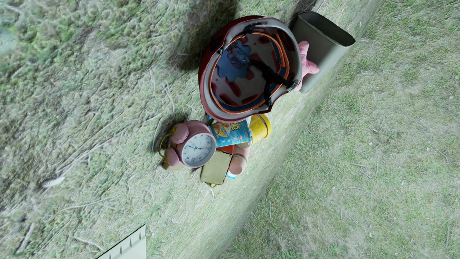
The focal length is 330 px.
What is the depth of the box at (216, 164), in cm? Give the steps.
Opposite edges: (225, 146), (212, 187)
True span ≈ 14.5 cm
Apparent span = √((225 - 212)² + (187 - 146)²) = 43 px
Depth = focal length × true span / apparent span = 330 × 14.5 / 43 = 111.3 cm
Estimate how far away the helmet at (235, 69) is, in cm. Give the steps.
Opposite edges: (245, 16), (244, 119)
True span ≈ 22.8 cm
Apparent span = √((245 - 244)² + (119 - 16)²) = 103 px
Depth = focal length × true span / apparent span = 330 × 22.8 / 103 = 73.0 cm
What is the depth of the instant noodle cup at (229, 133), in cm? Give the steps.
Opposite edges: (211, 132), (248, 125)
True span ≈ 11.4 cm
Apparent span = √((248 - 211)² + (132 - 125)²) = 38 px
Depth = focal length × true span / apparent span = 330 × 11.4 / 38 = 99.0 cm
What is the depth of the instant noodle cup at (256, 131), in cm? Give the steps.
Opposite edges: (263, 113), (245, 148)
True span ≈ 14.4 cm
Apparent span = √((263 - 245)² + (148 - 113)²) = 39 px
Depth = focal length × true span / apparent span = 330 × 14.4 / 39 = 121.8 cm
